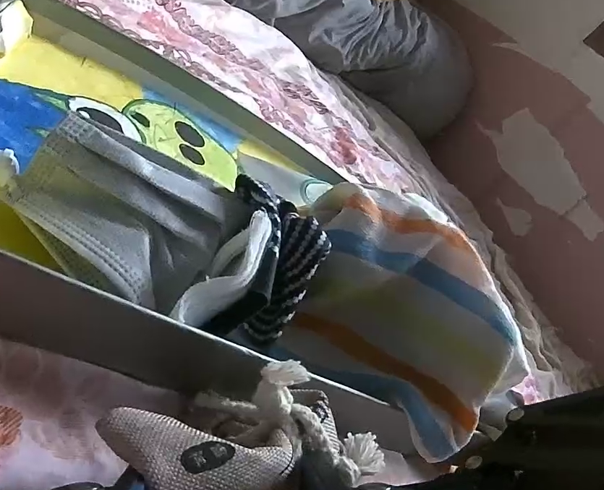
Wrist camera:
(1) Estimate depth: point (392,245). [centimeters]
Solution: From the viewpoint of this photo, point (392,245) is 25.9 centimeters away.
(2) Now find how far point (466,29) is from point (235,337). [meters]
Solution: Point (235,337) and point (466,29) are 1.515 meters apart.
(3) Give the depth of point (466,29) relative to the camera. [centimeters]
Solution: The z-distance from the camera to point (466,29) is 145.1 centimeters.
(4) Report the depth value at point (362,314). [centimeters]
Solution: Relative to the camera, point (362,314) sits at a depth of 25.1 centimeters.
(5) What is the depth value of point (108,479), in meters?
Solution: Seen from the camera, point (108,479) lies at a depth of 0.156 meters.
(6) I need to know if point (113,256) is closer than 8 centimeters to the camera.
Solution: No
